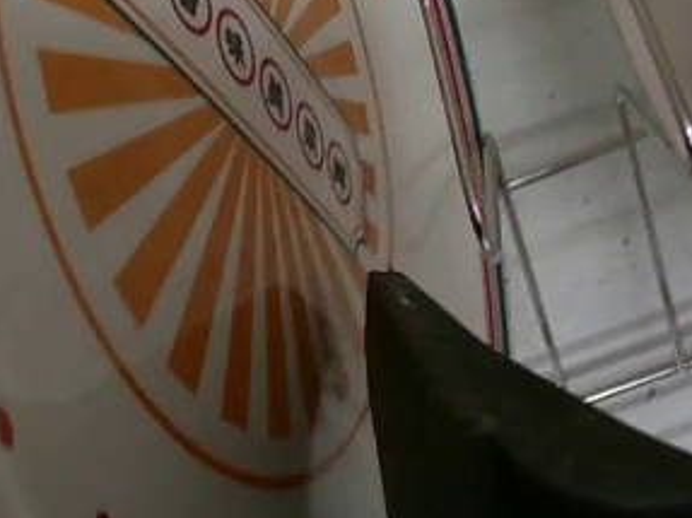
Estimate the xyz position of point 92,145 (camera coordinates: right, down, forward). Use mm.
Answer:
(-27, -12, 98)

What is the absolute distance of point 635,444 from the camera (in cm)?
8.4

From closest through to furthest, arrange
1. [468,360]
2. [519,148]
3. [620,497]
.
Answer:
[620,497] → [468,360] → [519,148]

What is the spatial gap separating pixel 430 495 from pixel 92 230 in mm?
45

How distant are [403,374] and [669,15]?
0.472 ft

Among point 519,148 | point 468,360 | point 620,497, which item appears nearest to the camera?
point 620,497

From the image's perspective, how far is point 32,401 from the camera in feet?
0.264

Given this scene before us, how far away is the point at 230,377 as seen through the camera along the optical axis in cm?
11.5

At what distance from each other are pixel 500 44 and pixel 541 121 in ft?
0.075

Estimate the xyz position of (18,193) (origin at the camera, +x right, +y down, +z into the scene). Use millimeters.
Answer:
(-30, -6, 85)

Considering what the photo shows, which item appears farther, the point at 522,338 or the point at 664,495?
the point at 522,338

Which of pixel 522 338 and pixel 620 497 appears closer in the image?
pixel 620 497

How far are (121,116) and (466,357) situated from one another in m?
0.046

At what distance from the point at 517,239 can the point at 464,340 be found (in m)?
0.142

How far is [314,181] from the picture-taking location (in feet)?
0.496

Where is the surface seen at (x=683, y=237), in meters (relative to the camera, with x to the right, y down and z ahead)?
(0.088, -0.006, 0.261)

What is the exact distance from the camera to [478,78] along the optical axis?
9.18 inches

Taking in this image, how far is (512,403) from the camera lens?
0.306ft

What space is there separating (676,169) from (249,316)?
0.537ft

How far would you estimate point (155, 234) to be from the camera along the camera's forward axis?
107mm

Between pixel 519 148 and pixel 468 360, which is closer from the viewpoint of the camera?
pixel 468 360

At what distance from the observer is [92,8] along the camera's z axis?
0.102 m

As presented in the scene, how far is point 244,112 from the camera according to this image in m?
0.134
